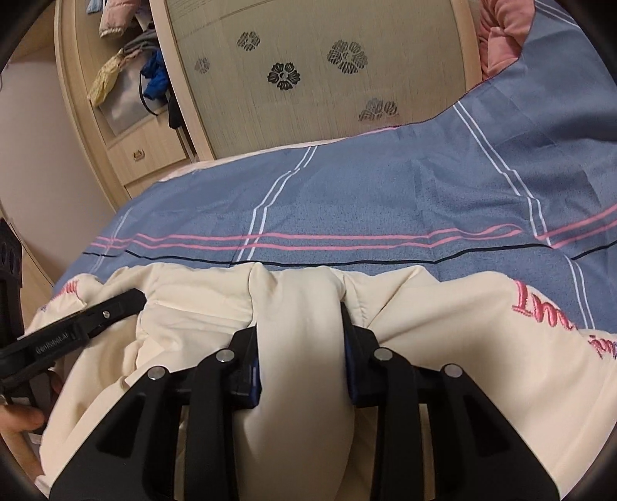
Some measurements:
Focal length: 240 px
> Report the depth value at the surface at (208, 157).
That's 0.62 metres.
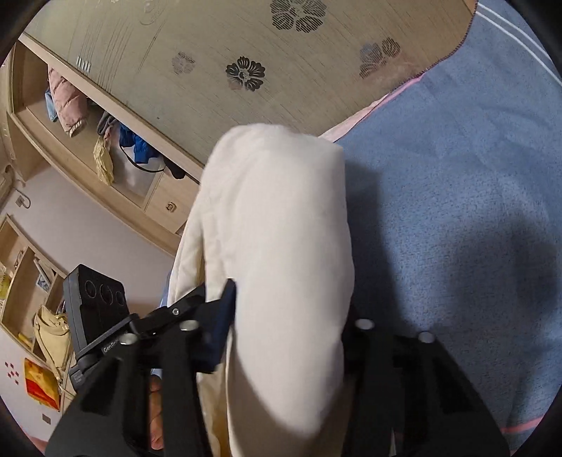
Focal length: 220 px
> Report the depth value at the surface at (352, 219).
That's 0.17 metres.
